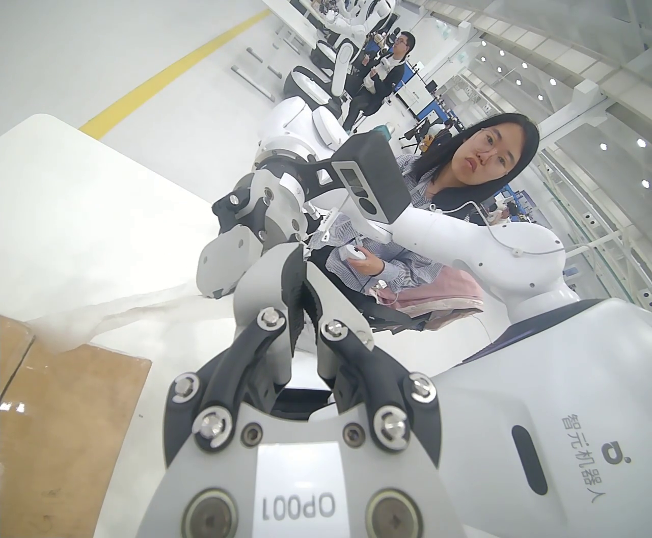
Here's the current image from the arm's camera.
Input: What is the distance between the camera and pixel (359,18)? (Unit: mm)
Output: Around 2174 mm
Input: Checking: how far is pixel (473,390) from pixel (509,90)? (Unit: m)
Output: Around 7.520 m
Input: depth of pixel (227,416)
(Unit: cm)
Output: Around 6.1 cm
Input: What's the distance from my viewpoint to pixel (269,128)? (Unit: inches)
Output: Around 10.6 in
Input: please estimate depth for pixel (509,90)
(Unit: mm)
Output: Around 5037 mm
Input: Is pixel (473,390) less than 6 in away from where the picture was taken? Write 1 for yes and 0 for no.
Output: 0
